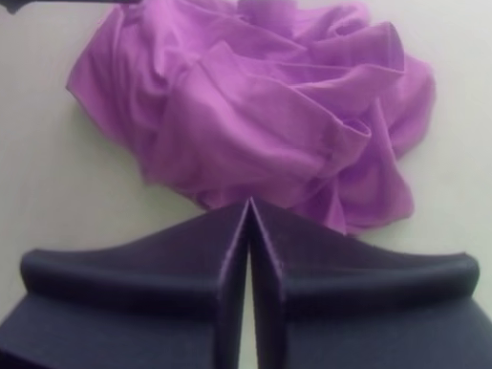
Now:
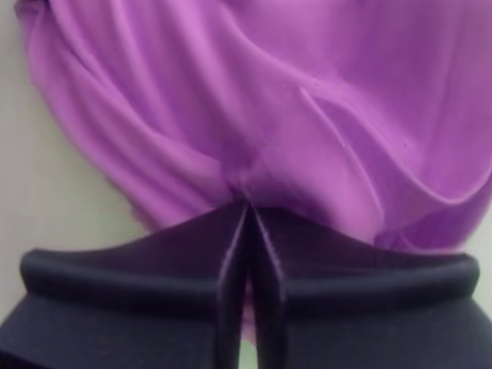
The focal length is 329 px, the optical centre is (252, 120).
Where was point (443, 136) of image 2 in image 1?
[389, 139]
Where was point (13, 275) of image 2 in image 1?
hidden
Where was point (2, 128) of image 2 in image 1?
[72, 185]
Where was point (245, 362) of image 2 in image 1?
hidden
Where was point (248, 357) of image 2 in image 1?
hidden
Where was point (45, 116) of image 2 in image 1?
[119, 171]
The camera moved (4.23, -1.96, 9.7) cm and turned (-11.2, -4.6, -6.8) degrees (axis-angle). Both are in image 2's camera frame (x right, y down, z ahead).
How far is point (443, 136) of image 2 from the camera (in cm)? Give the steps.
Match in image 1: (389, 139)
Lens distortion: too large to triangulate
Depth ≈ 9.2 cm
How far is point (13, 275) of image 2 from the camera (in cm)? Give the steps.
Match in image 1: hidden, so can't triangulate
Depth ≈ 18.1 cm
